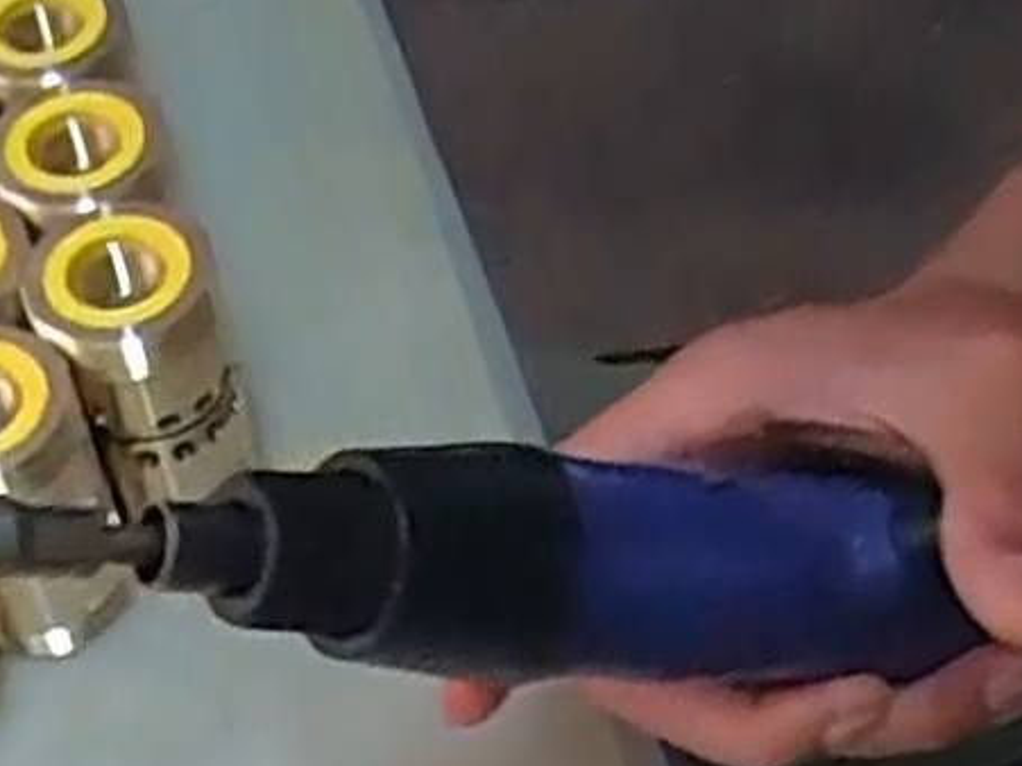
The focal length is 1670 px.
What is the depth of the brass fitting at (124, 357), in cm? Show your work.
Edges: (81, 219), (216, 488)
Real size ≈ 6.8 cm
Size in the image = √((216 - 81)² + (488 - 219)²) = 301 px
Depth = focal length · real size / size in the image = 1670 · 6.8 / 301 = 37.7 cm
